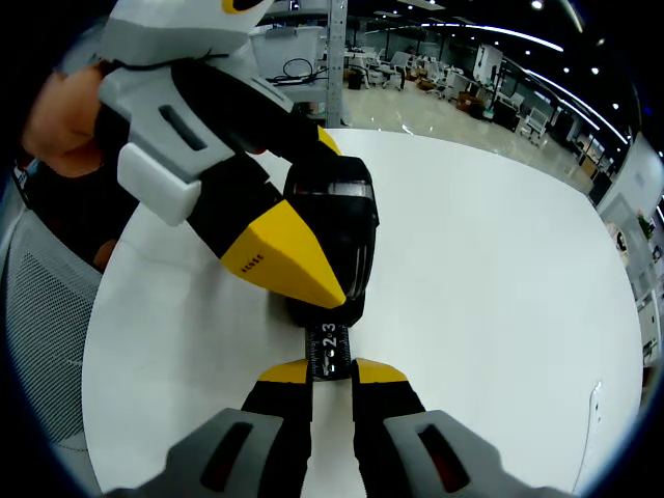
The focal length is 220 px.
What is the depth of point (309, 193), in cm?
9.3
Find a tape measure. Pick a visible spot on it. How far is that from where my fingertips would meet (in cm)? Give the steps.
Where the fingertips would meet: pixel (342, 356), depth ≈ 12.5 cm
Tape measure: pixel (328, 347), depth ≈ 11.8 cm
Ahead = object depth - fingertip depth = 11.8 - 12.5 = -0.7 cm
Right of the fingertips ≈ -0.9 cm
Down from the fingertips ≈ -1.0 cm
Straight-line distance = sqrt(ahead^2 + right^2 + down^2) = sqrt((-0.7)^2 + (-0.9)^2 + (-1.0)^2) = 1.5 cm
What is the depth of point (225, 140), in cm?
6.2
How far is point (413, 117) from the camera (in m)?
2.326
